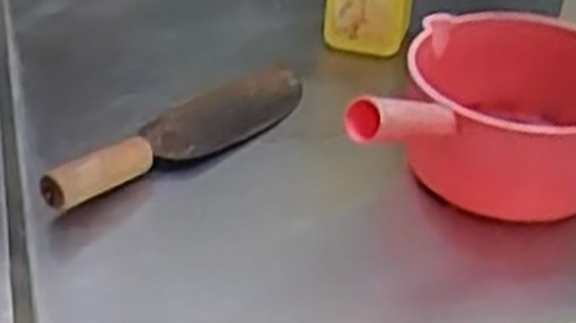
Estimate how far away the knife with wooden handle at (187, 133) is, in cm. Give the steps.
Edges: (47, 205), (298, 80)
Actual size ≈ 26.9 cm
Size in pixels = √((298 − 47)² + (205 − 80)²) = 280 px
Focal length ≈ 1070 px
Distance from the camera = focal length × actual size ÷ size in pixels = 1070 × 26.9 ÷ 280 = 102.8 cm
